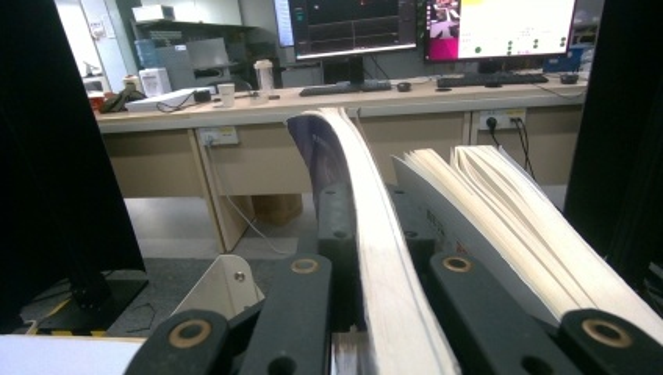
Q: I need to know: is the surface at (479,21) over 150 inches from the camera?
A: Nope.
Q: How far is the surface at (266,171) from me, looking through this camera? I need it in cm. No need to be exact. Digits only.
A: 155
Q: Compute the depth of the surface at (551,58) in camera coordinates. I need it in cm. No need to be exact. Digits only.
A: 150
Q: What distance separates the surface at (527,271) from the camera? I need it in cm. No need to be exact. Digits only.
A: 10
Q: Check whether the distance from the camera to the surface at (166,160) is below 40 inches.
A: Nope.
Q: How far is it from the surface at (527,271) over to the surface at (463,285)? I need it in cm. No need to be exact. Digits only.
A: 4
